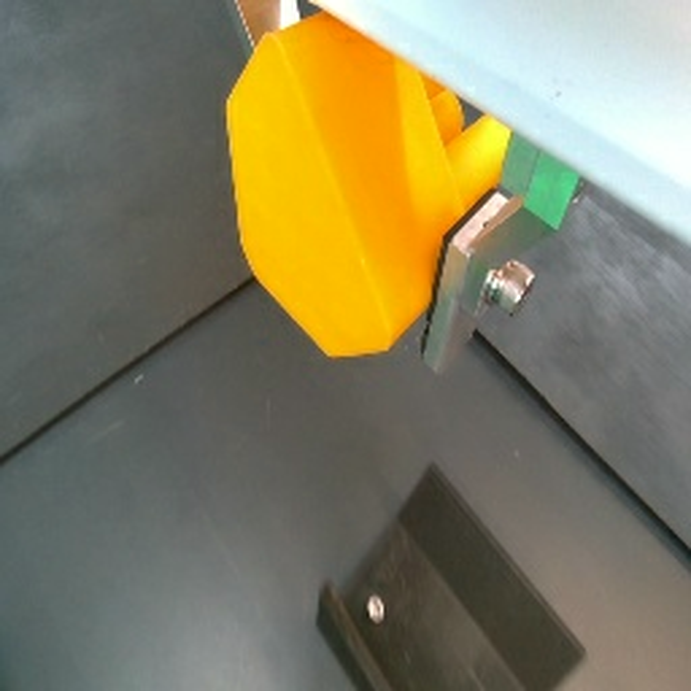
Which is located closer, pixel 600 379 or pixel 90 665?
pixel 90 665

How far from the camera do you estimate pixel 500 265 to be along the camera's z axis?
4.36 inches

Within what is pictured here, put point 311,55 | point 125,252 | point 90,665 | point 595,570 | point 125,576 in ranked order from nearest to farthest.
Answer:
point 311,55 → point 90,665 → point 125,576 → point 595,570 → point 125,252

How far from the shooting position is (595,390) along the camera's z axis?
0.333 m

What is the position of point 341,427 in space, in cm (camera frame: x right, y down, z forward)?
(0.3, 4.7, 33.6)

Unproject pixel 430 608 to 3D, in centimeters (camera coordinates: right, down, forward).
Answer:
(6.1, 12.8, 27.5)

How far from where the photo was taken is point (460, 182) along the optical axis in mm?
147

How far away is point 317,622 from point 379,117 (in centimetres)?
23.7

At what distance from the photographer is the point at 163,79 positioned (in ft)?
1.094

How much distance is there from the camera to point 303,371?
357 mm

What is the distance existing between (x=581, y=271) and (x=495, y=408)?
108 millimetres

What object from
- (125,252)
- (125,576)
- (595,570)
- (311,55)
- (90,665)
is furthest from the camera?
(125,252)

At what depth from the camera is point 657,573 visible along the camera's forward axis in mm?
303

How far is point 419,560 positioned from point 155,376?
0.759 feet

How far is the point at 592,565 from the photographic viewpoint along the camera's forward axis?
30.2cm

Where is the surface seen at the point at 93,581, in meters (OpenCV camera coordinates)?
(-0.160, 0.114, 0.273)

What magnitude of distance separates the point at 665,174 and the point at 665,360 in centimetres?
32.6

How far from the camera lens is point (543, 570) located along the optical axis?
29.8 cm

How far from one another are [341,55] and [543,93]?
0.205 feet

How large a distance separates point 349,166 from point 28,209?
289 mm

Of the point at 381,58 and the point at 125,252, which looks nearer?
the point at 381,58

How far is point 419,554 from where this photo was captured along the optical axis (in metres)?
0.290

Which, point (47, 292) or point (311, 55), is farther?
point (47, 292)
